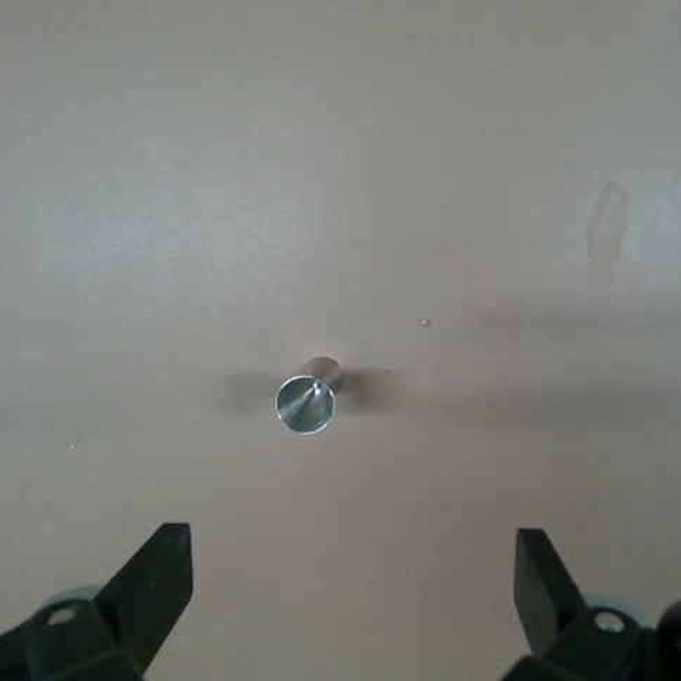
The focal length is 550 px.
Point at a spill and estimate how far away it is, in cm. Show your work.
Pixel: (605, 233)
Edge pixels: (590, 292), (617, 184)
Size in the image = √((617 − 590)² + (292 − 184)²) = 111 px
Physical size ≈ 10.8 cm
Distance from the camera = focal length × physical size ÷ size in the image = 550 × 10.8 ÷ 111 = 53.5 cm
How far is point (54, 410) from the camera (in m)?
0.567
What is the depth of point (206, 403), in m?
0.566
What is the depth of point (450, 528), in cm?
58.7
